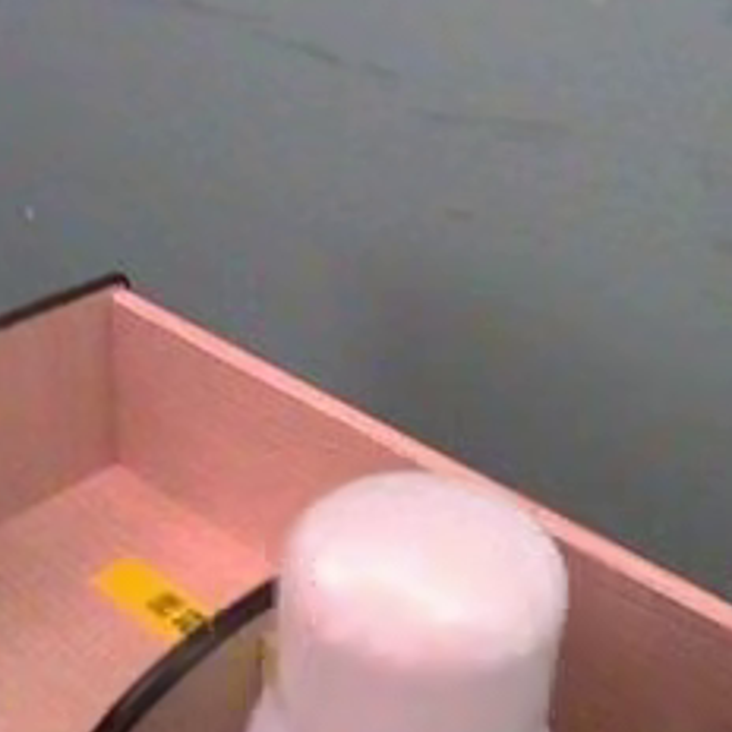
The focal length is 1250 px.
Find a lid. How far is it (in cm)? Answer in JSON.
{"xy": [424, 582], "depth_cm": 14.4}
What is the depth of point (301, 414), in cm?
28.3
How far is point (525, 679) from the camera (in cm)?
14.7
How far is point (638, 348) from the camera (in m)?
0.329
